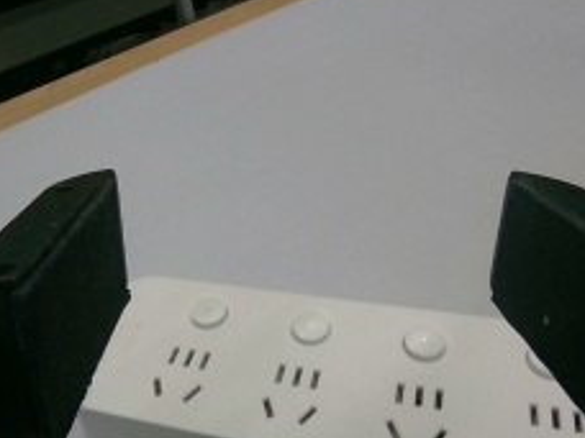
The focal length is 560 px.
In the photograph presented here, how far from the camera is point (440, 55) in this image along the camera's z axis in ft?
1.533

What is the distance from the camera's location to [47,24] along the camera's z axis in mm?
1784

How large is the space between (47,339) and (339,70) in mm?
417

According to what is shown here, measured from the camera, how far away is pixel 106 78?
22.30 inches

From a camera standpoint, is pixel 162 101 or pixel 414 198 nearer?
pixel 414 198

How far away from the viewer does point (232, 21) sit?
65.8 cm

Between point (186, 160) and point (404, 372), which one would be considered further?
point (186, 160)

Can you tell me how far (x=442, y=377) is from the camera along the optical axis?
7.55 inches

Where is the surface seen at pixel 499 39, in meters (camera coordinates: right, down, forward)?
(0.174, -0.152, 0.479)

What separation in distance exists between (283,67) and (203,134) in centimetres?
11.8

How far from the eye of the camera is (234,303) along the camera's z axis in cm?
22.7

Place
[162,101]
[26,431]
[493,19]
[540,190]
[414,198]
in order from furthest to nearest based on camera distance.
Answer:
[493,19] → [162,101] → [414,198] → [540,190] → [26,431]

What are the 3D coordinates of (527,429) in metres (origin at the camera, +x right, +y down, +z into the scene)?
(0.073, 0.066, 0.174)

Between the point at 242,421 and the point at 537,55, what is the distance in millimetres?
393

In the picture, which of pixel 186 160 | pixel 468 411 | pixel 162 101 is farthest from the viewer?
pixel 162 101

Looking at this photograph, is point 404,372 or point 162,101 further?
point 162,101

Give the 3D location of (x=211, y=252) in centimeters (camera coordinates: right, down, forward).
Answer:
(-4.4, 1.8, 29.8)

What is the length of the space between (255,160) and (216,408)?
20.6 cm

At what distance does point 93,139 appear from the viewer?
0.413 metres

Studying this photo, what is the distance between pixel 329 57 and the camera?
488 mm

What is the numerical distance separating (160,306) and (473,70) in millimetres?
323

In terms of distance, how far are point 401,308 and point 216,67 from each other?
0.343 meters

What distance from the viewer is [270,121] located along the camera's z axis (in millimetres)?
407
